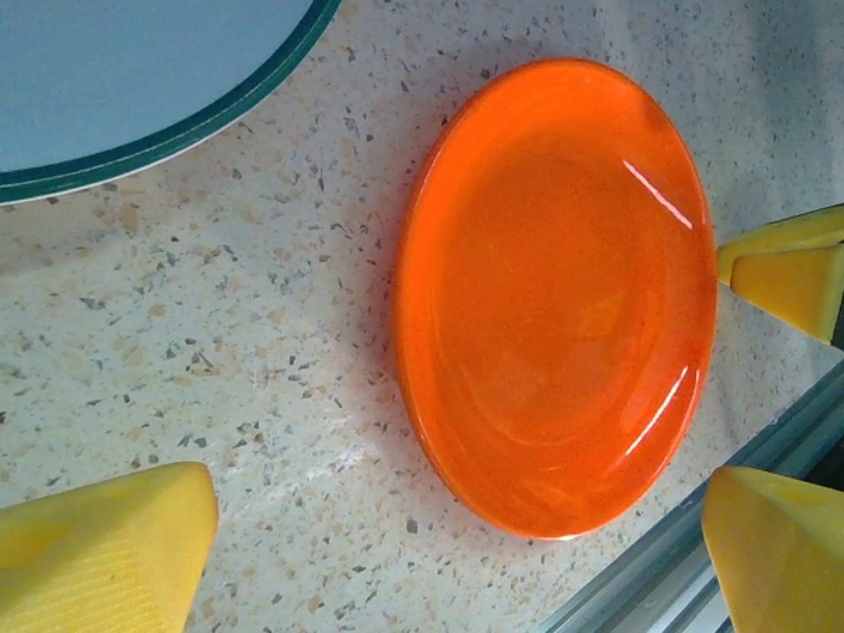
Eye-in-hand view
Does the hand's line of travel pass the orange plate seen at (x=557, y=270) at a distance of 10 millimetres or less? No.
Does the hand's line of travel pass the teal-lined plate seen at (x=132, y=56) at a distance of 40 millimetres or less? No.
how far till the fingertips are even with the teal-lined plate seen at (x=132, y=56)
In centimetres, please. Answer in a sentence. Only counting the approach direction, the teal-lined plate seen at (x=132, y=56) is forward of the fingertip plane by 4.3 centimetres.
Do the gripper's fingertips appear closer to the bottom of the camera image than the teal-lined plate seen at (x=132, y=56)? Yes.
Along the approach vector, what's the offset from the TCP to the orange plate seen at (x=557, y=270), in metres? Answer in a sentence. The forward offset of the orange plate seen at (x=557, y=270) from the gripper's fingertips along the approach axis is 0.103 metres.
